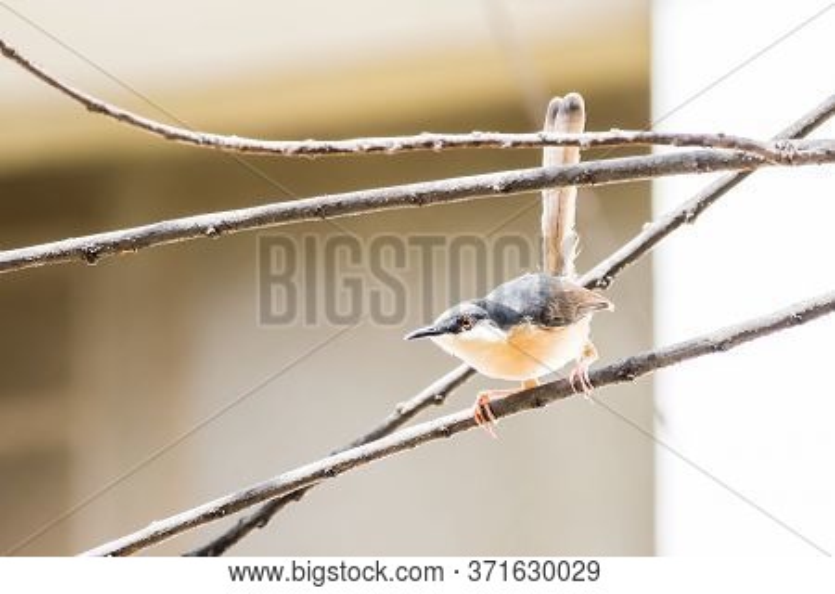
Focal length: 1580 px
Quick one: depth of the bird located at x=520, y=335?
Approximately 53.9 cm.
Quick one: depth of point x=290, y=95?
Approximately 65.4 cm.
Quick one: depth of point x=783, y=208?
Approximately 59.9 cm.
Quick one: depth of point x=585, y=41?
Approximately 63.0 cm.
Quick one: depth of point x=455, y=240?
Approximately 58.2 cm.
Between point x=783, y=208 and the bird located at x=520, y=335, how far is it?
Approximately 12.9 cm.
